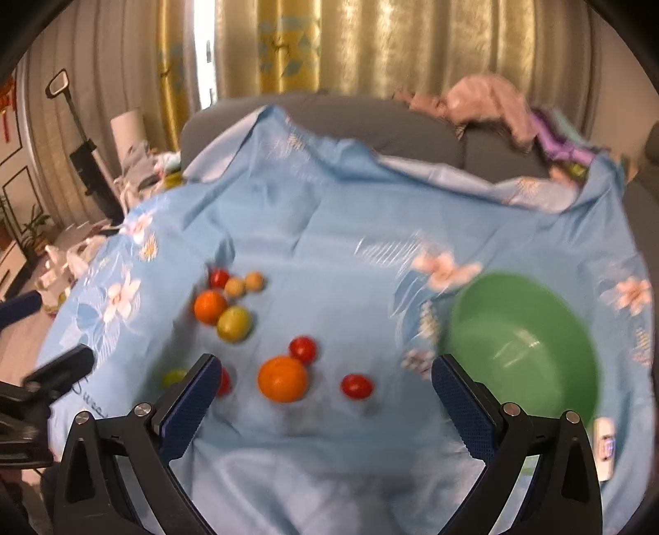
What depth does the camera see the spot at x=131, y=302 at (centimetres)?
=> Looks like 29.7 cm.
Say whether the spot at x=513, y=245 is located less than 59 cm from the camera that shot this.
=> yes
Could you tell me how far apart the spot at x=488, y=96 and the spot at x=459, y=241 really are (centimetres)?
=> Roughly 42.2 cm.
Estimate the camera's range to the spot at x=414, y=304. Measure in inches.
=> Roughly 11.2 in.
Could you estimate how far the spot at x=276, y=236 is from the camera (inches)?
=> About 14.0 in.
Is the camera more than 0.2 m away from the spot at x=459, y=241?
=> yes
